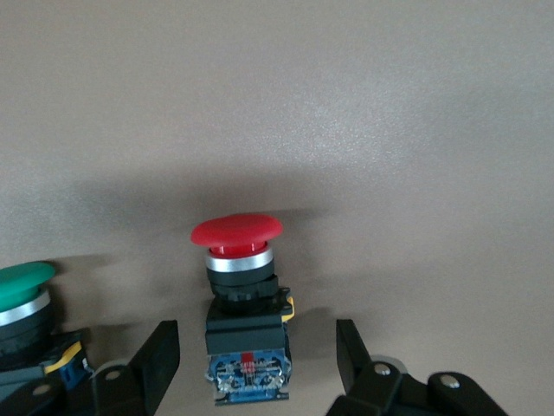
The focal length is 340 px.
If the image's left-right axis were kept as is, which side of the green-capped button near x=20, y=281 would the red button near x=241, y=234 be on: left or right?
right
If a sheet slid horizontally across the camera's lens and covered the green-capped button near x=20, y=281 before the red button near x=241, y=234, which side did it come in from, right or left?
left
